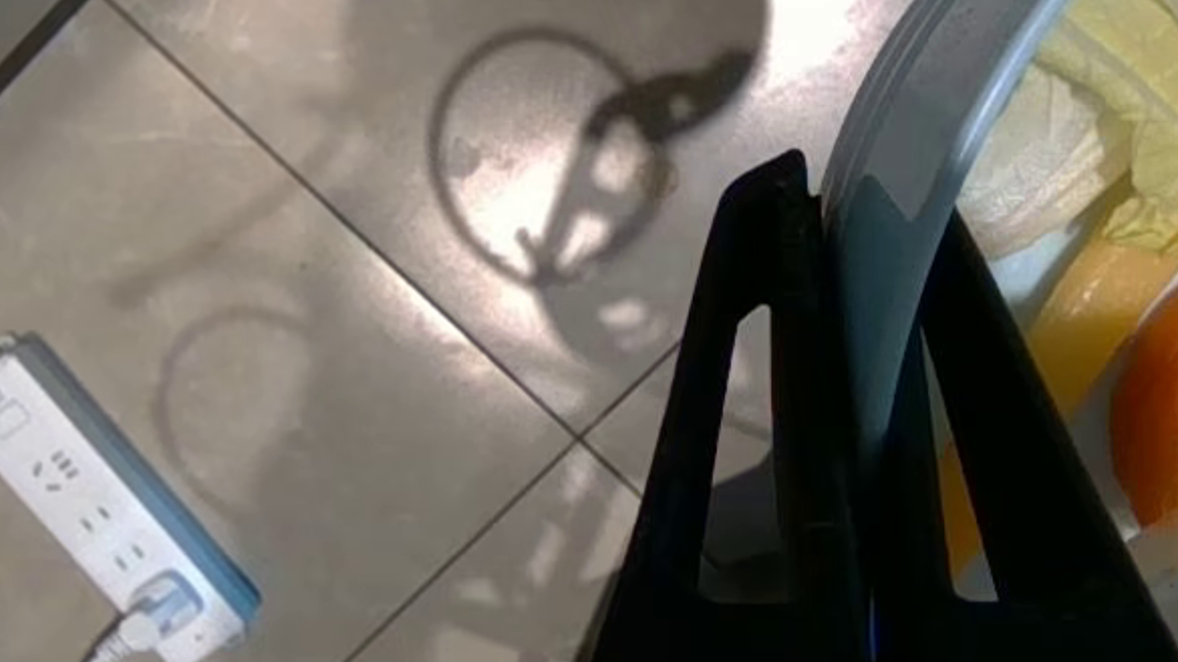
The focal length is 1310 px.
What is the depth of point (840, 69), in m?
0.753
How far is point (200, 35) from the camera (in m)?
0.727
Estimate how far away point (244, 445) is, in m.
0.786
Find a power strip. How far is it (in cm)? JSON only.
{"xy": [25, 413], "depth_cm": 73.9}
